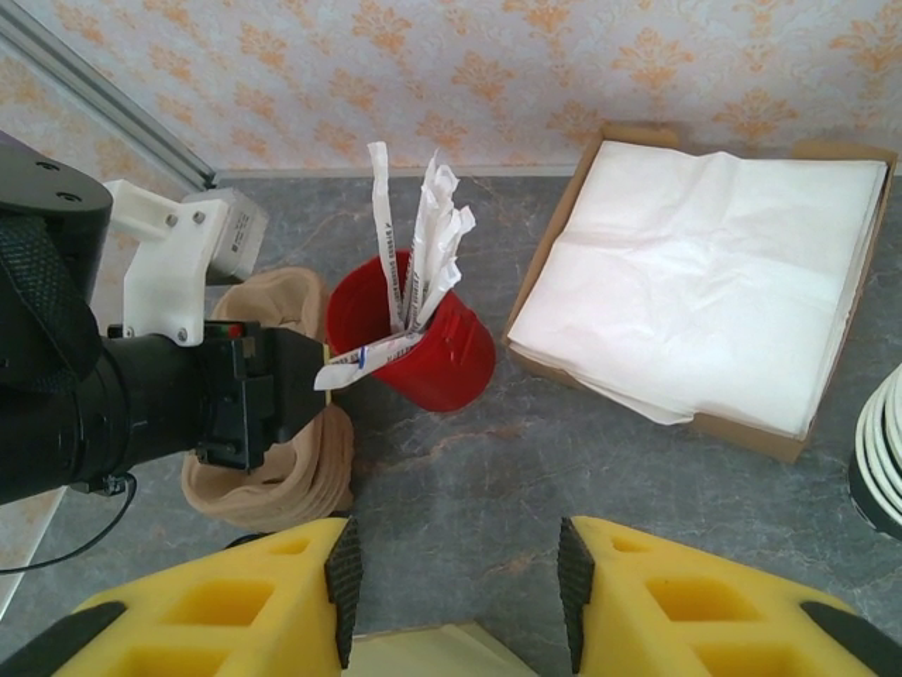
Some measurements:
How wide is the white napkin near 694,289 from the gripper's point of view?
Answer: 20.2 centimeters.
camera to the white napkin near 694,289 distance pls
Answer: 38.6 centimeters.
Looking at this photo, what's the depth of the red straw bucket near 443,374?
Answer: 41.2 centimeters.
